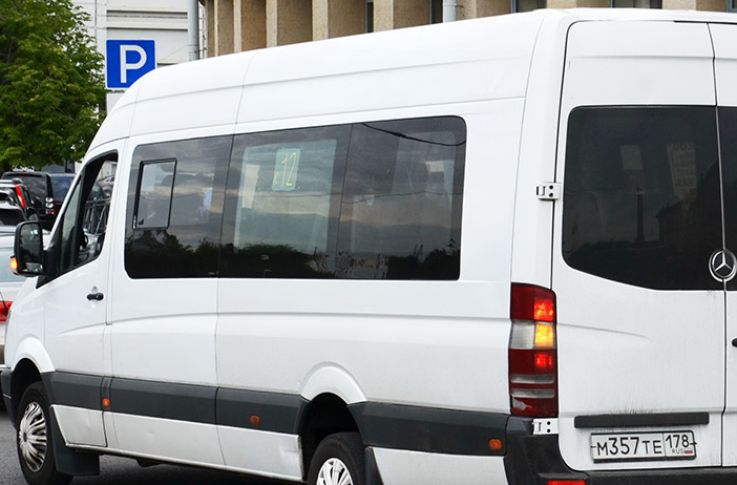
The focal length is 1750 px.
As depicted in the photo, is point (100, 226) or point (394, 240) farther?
point (100, 226)

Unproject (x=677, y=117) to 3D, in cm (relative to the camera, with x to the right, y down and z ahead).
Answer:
(130, -53, 732)

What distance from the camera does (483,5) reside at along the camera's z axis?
31.8 m

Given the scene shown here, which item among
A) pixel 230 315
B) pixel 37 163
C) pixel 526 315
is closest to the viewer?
pixel 526 315

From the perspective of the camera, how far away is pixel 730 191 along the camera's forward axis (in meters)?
7.36

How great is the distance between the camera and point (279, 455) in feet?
27.7

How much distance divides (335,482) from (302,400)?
0.43 meters

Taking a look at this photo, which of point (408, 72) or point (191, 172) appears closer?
point (408, 72)

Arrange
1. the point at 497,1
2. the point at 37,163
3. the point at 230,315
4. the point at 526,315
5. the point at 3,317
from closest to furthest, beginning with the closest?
the point at 526,315, the point at 230,315, the point at 3,317, the point at 497,1, the point at 37,163

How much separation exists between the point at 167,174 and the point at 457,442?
3042 mm

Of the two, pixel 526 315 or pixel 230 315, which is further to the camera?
pixel 230 315

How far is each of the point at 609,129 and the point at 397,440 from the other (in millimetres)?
1630

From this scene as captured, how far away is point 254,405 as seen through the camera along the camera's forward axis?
8.57 meters

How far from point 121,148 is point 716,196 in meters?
4.07

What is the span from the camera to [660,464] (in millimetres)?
7149

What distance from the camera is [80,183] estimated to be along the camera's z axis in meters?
10.6

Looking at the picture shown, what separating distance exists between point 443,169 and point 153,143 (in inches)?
108

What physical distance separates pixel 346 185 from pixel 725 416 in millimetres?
2055

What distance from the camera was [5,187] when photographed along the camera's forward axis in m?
38.6

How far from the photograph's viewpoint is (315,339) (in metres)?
8.14

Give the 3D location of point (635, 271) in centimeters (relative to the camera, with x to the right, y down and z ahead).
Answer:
(110, 12, 716)

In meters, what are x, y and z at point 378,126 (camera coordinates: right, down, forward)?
(0.05, -0.53, 8.00)

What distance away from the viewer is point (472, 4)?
31832 mm
